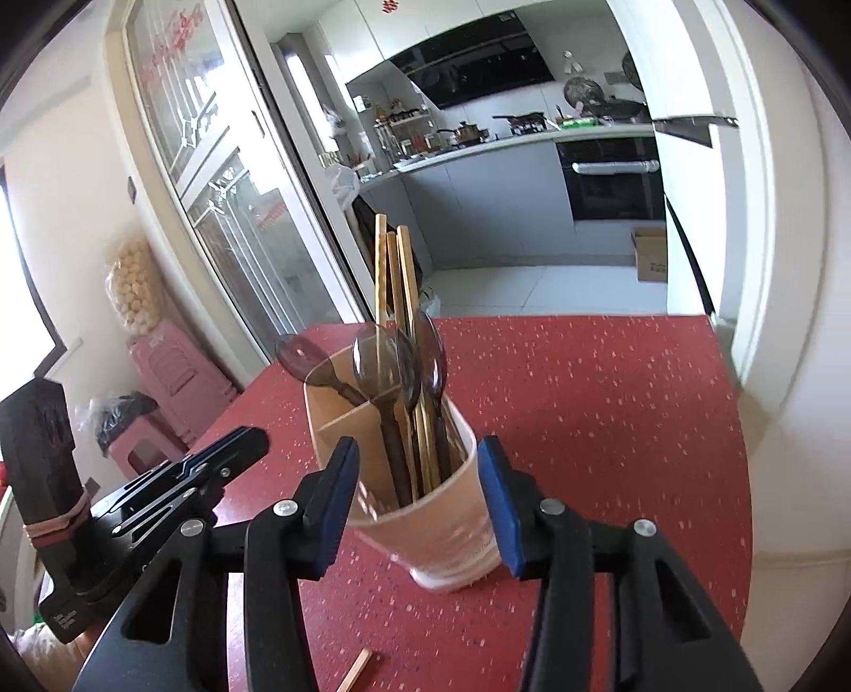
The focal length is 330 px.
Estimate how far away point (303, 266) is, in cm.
76.1
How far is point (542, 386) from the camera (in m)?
0.326
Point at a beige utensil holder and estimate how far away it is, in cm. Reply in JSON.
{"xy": [441, 539], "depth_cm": 14.1}
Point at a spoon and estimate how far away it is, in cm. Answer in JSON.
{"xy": [302, 359], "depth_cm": 22.4}
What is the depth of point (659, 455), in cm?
20.8
